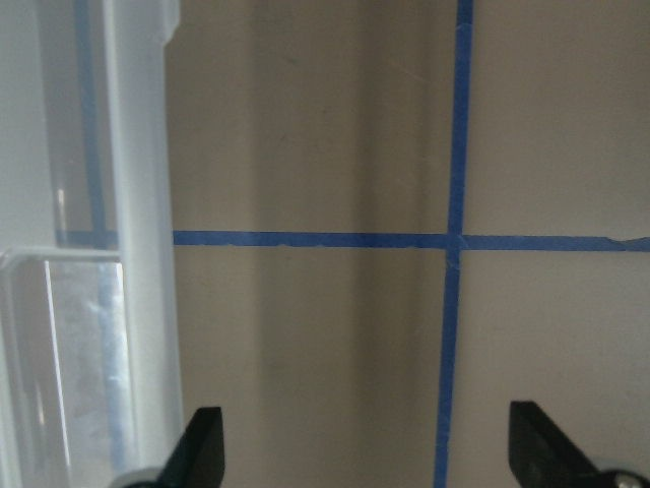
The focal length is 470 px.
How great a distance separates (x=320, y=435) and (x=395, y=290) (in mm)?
121

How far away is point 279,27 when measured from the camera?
0.957ft

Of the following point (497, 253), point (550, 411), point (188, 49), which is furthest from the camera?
point (550, 411)

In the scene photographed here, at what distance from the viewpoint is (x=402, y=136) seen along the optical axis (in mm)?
303

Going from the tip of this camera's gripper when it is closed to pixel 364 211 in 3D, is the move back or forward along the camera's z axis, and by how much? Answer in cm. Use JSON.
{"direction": "forward", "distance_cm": 15.2}

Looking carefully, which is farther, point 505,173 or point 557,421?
point 557,421

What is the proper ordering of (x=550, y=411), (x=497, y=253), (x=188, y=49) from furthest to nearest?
(x=550, y=411), (x=497, y=253), (x=188, y=49)

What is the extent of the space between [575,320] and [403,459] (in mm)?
156

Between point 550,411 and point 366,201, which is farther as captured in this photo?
point 550,411

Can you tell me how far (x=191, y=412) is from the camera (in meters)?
0.34

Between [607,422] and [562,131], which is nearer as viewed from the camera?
[562,131]

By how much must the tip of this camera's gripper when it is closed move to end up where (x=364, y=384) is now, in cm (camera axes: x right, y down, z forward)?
(1.4, 4.2, 17.4)

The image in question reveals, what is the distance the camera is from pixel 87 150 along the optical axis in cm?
30.6

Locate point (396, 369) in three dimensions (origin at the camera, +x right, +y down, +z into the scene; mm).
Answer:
(49, 88, 332)

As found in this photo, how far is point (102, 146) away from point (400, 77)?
0.20 metres

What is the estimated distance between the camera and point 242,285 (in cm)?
32.2

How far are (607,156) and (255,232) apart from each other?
23.4 centimetres

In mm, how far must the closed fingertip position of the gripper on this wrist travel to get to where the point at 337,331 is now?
167

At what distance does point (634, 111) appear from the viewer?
0.977ft

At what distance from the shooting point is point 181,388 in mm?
336

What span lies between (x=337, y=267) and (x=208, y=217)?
9.2 cm

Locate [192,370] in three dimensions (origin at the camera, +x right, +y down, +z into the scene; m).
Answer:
(-0.095, 0.089, 0.333)

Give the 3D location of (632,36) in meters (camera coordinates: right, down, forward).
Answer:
(0.189, -0.128, 0.290)

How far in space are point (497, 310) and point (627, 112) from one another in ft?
0.49

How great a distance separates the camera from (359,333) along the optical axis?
1.074ft

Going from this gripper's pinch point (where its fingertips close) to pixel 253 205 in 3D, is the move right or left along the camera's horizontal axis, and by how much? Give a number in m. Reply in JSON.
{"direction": "left", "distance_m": 0.060}

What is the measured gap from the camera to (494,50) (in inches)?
11.51
